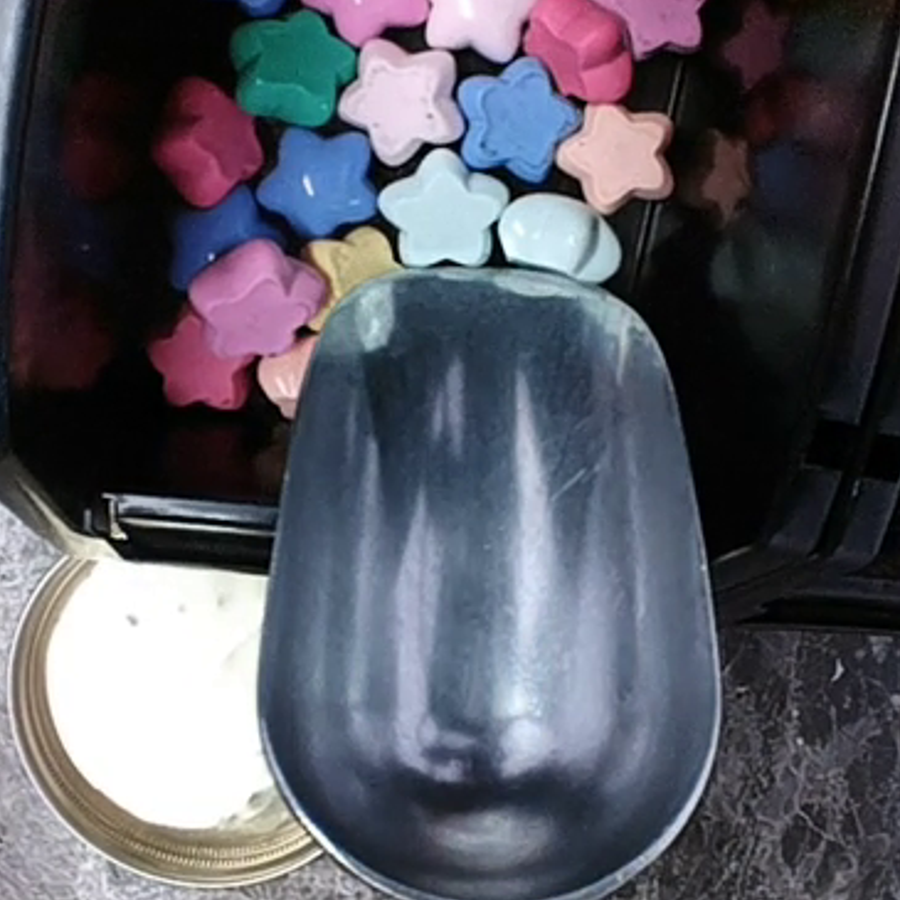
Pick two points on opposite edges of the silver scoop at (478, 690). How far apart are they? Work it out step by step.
Actual span ~ 6.1 cm
Opposite edges: (260, 690), (718, 690)
Span in the image = 718 - 260 = 458 px
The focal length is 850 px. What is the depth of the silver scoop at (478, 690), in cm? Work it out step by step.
Distance = focal length * actual span / span in the image = 850 * 6.1 / 458 = 11.3 cm
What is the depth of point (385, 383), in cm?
13.1
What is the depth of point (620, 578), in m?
0.12
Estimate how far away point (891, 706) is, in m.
0.22
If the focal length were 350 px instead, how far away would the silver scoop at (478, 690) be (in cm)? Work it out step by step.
Distance = focal length * actual span / span in the image = 350 * 6.1 / 458 = 4.7 cm
